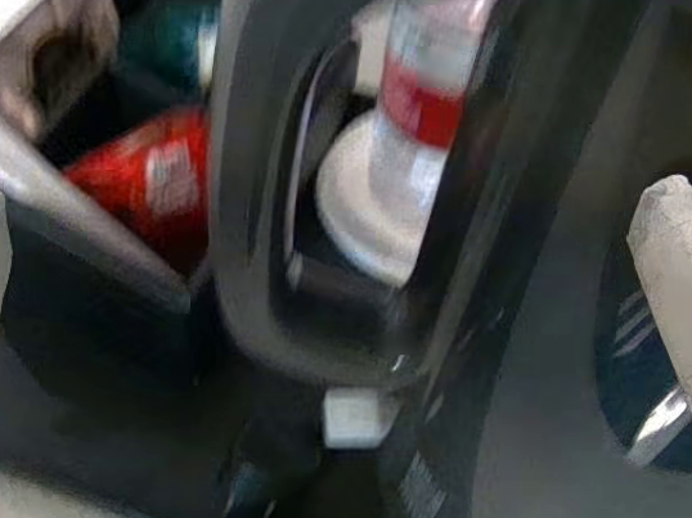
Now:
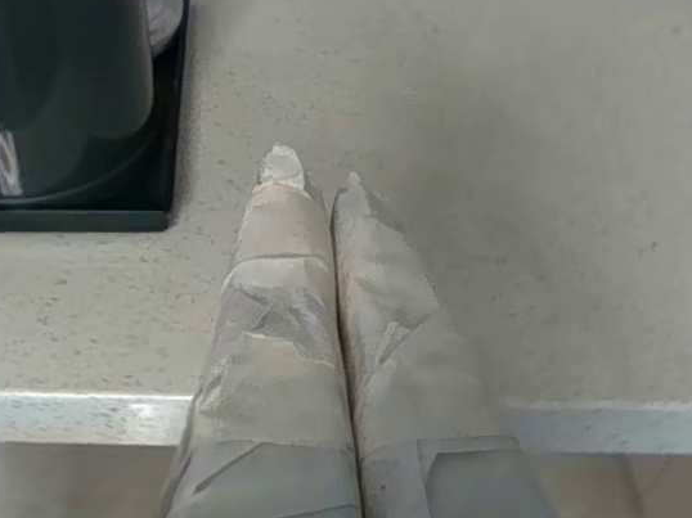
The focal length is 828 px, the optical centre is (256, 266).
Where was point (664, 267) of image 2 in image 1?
out of view
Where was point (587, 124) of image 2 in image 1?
out of view
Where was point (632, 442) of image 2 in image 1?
out of view
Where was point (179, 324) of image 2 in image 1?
out of view
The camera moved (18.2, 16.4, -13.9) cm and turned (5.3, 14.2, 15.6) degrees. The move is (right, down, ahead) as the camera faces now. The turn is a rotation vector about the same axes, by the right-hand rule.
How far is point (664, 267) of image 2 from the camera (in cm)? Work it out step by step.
Match in image 1: out of view, so can't triangulate
Depth: about 40.3 cm
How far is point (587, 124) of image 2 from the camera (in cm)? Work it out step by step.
Match in image 1: out of view, so can't triangulate
Depth: about 47.7 cm
